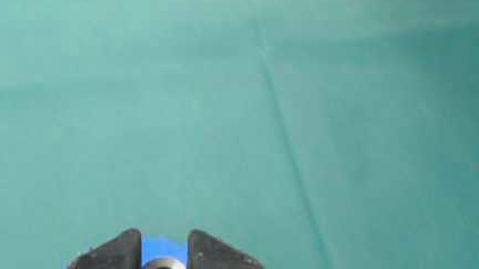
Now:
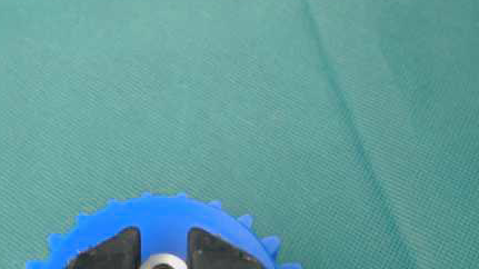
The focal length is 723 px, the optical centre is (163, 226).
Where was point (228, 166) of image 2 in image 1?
[208, 223]
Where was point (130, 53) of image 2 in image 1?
[136, 131]
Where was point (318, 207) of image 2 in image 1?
[274, 257]
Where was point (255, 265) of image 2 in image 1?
on the gripper
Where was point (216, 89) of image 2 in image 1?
[201, 162]
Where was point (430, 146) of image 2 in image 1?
[363, 213]
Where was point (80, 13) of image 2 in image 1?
[98, 96]
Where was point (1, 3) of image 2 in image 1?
[36, 86]
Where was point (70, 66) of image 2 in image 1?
[89, 139]
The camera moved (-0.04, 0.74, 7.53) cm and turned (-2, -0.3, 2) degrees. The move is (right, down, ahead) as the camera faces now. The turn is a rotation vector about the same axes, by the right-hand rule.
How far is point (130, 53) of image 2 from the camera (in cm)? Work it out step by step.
Match in image 1: (136, 131)
Lens distortion: small
With the camera's turn undone = (136, 131) rotated by (2, 0.3, -2) degrees = (136, 106)
Parallax in y = 106 − 53 = 53 px
Pixels from centre = 106 − 226 = -120 px
Depth = (focal length × move down − pixels from centre × move ahead) / parallax = (723 × 0.74 − (-120) × 7.53) / 53 = (535.02 − (-903.6)) / 53 = 1438.62 / 53 = 27.1 cm
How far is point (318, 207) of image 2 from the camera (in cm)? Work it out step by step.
Match in image 1: (274, 257)
Lens distortion: small
With the camera's turn undone = (274, 257) rotated by (2, 0.3, -2) degrees = (278, 228)
Parallax in x = 278 − 318 = -40 px
Pixels from centre = 278 − 163 = 115 px
Depth = (focal length × move right − pixels from centre × move ahead) / parallax = (723 × (-0.04) − 115 × 7.53) / (-40) = (-28.92 − 865.95) / (-40) = -894.87 / (-40) = 22.4 cm
